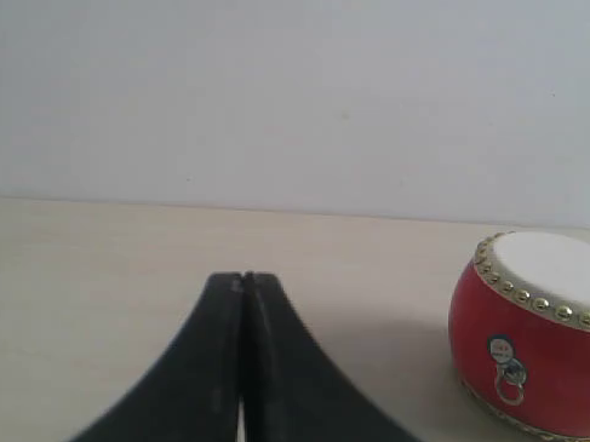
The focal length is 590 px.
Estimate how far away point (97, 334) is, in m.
0.477
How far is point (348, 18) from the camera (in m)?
0.633
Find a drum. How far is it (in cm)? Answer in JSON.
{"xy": [546, 336], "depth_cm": 37.6}
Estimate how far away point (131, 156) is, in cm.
68.8
